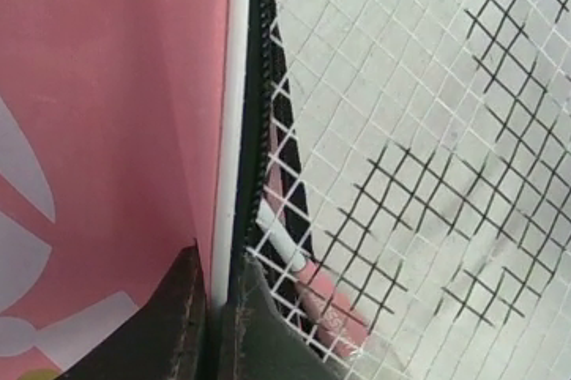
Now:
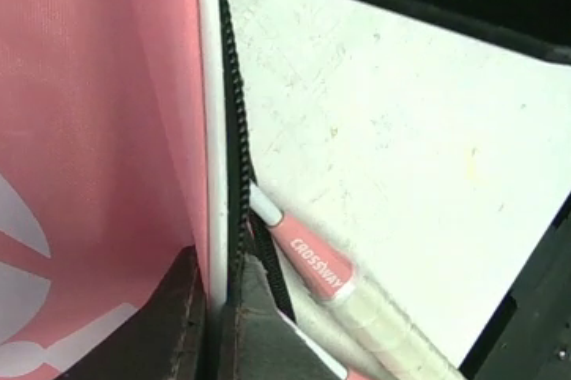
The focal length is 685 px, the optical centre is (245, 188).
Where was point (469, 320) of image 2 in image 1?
out of view
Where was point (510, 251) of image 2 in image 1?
[565, 352]
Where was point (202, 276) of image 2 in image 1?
on the gripper
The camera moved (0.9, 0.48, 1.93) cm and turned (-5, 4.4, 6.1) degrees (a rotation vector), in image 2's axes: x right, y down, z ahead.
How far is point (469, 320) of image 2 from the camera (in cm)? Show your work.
In image 1: out of view, so can't triangulate
Depth by eye ~ 39.2 cm
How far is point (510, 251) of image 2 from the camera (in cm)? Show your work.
In image 1: (565, 352)
Lens distortion: small
Corrected for the turn = (565, 352) rotated by (5, -4.4, -6.1) degrees = (511, 255)
Disparity in y = 255 - 251 = 4 px, too small to triangulate
Depth by eye ~ 40.1 cm
